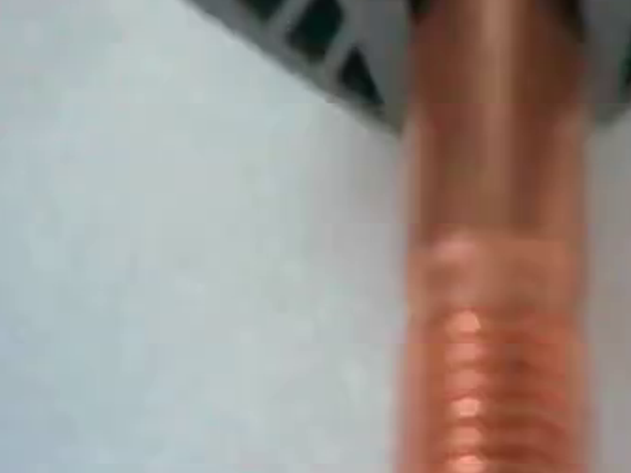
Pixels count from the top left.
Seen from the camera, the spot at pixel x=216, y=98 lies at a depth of 4.3 in.
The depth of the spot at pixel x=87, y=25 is 4.3 in.
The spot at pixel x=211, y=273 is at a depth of 4.6 in.
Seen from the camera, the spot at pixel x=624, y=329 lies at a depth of 5.1 in.
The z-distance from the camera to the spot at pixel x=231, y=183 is 4.4 in.
